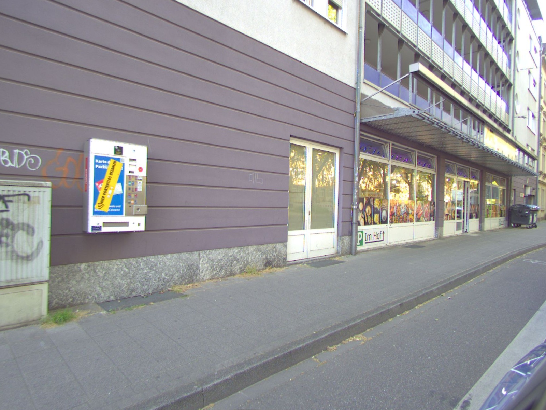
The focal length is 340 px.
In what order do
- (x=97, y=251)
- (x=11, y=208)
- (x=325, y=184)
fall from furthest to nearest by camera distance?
(x=325, y=184), (x=97, y=251), (x=11, y=208)

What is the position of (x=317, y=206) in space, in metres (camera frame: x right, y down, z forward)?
(0.99, 0.03, 7.59)

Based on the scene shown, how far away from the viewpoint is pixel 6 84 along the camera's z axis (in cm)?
328

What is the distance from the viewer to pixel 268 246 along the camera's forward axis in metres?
6.19

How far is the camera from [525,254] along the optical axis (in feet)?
36.2

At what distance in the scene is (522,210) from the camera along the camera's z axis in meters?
21.7

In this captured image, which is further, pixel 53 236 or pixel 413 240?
pixel 413 240

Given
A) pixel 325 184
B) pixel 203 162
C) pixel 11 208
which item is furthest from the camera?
pixel 325 184

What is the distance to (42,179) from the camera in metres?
3.54

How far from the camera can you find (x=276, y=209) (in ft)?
20.9

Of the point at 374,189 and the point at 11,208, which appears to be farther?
the point at 374,189

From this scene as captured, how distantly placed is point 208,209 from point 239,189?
2.31 feet

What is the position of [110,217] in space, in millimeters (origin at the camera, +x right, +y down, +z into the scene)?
(-1890, 140, 3808)

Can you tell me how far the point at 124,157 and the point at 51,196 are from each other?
34.8 inches

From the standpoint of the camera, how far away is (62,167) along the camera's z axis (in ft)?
12.0

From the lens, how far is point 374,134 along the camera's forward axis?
9318mm

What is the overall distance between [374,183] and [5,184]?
27878 mm

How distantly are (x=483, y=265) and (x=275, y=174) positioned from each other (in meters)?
5.31

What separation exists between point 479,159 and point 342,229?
10959 mm

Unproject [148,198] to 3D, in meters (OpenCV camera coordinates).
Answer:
(-1.67, -0.09, 4.45)

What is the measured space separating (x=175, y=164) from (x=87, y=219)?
55.5 inches

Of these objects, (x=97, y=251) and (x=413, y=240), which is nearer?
(x=97, y=251)

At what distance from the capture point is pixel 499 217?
20.3m
